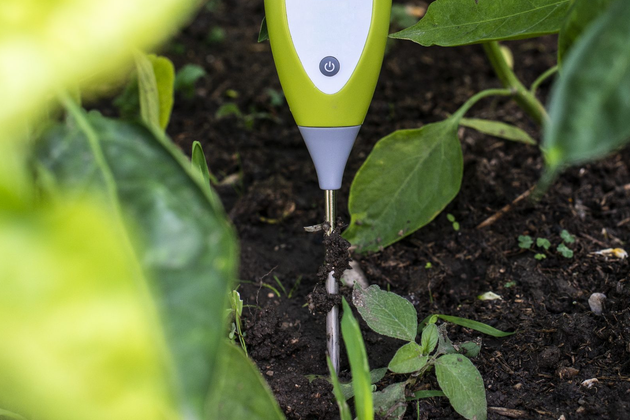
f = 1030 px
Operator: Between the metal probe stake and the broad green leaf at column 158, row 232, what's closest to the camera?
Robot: broad green leaf
